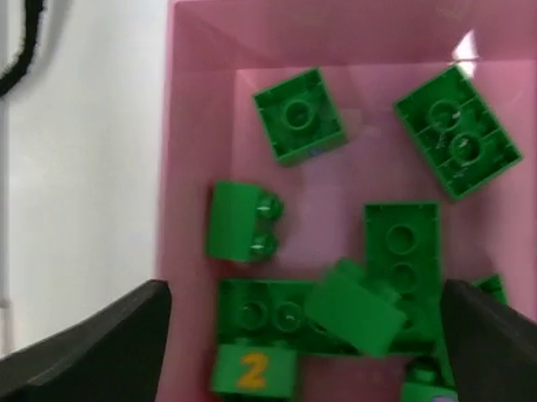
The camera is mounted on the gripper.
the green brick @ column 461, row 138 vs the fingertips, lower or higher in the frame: higher
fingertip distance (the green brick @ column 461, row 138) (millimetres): 106
